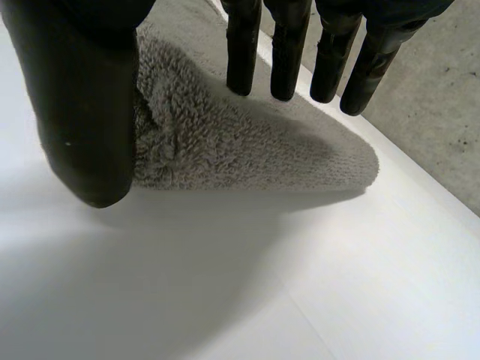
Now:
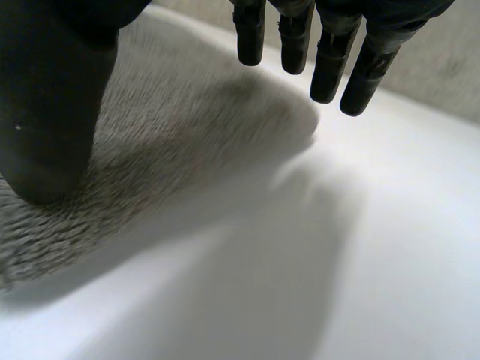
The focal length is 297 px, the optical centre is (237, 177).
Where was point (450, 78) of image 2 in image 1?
[456, 154]
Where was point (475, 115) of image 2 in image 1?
[467, 196]
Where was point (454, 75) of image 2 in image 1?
[461, 152]
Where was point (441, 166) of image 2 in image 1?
[418, 227]
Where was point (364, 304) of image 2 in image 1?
[297, 317]
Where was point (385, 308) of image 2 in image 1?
[315, 328]
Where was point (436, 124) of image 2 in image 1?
[429, 190]
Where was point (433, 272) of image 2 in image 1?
[373, 315]
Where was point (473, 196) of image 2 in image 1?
[437, 264]
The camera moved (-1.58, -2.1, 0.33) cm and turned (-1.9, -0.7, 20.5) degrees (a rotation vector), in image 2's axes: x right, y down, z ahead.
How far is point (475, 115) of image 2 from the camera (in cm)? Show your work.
In image 1: (467, 196)
Lens distortion: small
Corrected for the turn = (467, 196) rotated by (1.9, 0.7, -20.5) degrees = (464, 103)
Shift in y = 103 − 115 = -12 px
Pixels from centre = 103 − 177 = -74 px
Depth = (focal length × move down − pixels from centre × move ahead) / shift = (297 × (-2.1) − (-74) × 0.33) / (-12) = (-623.7 − (-24.42)) / (-12) = -599.28 / (-12) = 49.9 cm
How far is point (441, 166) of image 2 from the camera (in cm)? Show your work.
In image 1: (418, 227)
Lens distortion: small
Corrected for the turn = (418, 227) rotated by (1.9, 0.7, -20.5) degrees = (427, 150)
Shift in y = 150 − 166 = -16 px
Pixels from centre = 150 − 177 = -27 px
Depth = (focal length × move down − pixels from centre × move ahead) / shift = (297 × (-2.1) − (-27) × 0.33) / (-16) = (-623.7 − (-8.91)) / (-16) = -614.79 / (-16) = 38.4 cm
